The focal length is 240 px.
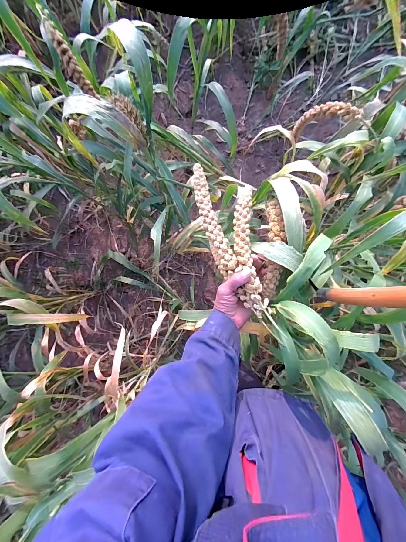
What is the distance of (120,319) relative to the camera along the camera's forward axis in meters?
1.210

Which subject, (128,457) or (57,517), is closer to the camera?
(57,517)

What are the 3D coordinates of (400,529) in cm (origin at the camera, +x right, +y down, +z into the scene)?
(21.7, 28.3, 26.4)

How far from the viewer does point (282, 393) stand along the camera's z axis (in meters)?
0.471

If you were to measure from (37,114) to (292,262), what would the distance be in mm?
800

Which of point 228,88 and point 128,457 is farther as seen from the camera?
point 228,88

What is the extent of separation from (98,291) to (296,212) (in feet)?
3.358

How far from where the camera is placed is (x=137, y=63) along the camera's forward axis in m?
0.379

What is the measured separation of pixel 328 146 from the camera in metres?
0.572

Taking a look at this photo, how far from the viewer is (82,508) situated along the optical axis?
206mm

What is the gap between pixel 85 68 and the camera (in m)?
0.562

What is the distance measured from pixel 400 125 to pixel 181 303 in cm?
89.7

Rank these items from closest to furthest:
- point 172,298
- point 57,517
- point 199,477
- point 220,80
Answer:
point 57,517
point 199,477
point 172,298
point 220,80

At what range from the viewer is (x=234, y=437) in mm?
336

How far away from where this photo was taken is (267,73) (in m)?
1.232

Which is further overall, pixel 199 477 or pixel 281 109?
pixel 281 109

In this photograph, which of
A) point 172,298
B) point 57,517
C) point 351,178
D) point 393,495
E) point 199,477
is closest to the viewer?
point 57,517

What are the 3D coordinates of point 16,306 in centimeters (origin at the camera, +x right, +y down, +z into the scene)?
(-41.7, 7.9, 53.9)

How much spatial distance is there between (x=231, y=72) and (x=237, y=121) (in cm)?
27.6

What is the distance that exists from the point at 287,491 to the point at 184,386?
16.3cm

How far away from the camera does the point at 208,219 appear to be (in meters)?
0.429

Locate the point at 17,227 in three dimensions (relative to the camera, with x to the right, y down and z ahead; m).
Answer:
(-0.676, -0.159, 0.877)

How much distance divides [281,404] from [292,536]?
0.932 feet
